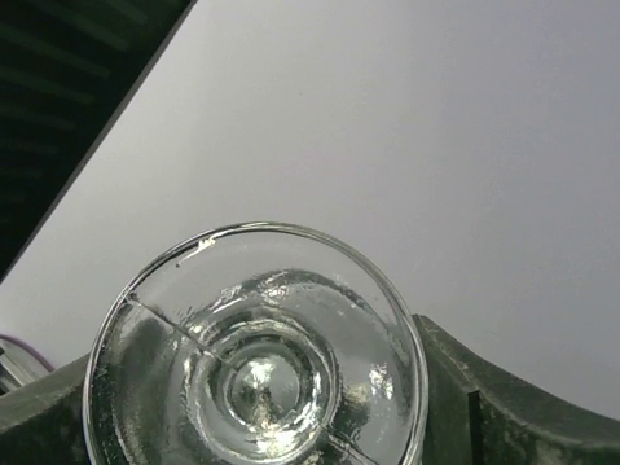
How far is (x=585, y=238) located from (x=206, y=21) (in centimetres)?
47.4

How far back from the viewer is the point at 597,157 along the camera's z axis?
0.508 m

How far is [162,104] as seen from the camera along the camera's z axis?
60.7 centimetres

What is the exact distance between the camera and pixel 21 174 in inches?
88.97

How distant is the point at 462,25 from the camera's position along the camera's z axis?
1.728 ft

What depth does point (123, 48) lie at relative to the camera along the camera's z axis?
2.239 metres

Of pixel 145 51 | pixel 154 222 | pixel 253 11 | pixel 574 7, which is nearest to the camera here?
pixel 574 7

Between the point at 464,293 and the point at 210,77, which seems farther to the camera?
the point at 210,77

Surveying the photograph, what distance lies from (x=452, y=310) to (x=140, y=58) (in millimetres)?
2215

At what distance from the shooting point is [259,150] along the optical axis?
0.585m

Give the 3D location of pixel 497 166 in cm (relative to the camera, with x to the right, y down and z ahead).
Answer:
(19.4, -6.8, 52.9)

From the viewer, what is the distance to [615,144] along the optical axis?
1.652 ft

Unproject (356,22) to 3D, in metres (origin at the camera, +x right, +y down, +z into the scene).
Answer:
(0.049, -0.222, 0.551)

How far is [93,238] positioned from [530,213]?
0.517 meters

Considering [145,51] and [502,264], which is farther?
[145,51]

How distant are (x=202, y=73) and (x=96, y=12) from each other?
172.6cm

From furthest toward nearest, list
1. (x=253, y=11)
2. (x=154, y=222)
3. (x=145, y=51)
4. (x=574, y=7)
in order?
(x=145, y=51) > (x=154, y=222) > (x=253, y=11) > (x=574, y=7)

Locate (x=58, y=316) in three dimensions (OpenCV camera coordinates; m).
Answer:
(-0.335, 0.112, 0.666)

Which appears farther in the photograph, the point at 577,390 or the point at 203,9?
the point at 203,9

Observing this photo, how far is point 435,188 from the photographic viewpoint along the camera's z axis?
21.43 inches

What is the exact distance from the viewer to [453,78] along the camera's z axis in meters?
0.533

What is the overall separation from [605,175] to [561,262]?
0.095m

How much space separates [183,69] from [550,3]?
396 mm
